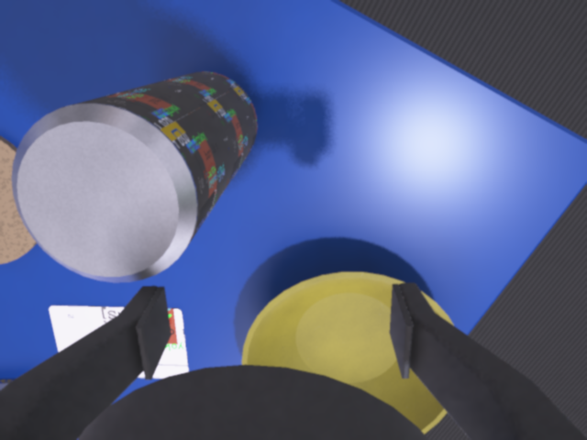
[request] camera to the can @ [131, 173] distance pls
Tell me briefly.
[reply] Relative to the camera, the can @ [131, 173] sits at a depth of 127 mm.
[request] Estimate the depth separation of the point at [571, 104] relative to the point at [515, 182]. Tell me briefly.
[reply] The range offset of the point at [571, 104] beyond the point at [515, 182] is 866 mm.
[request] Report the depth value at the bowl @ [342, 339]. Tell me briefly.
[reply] In this image, the depth of the bowl @ [342, 339] is roughly 294 mm.
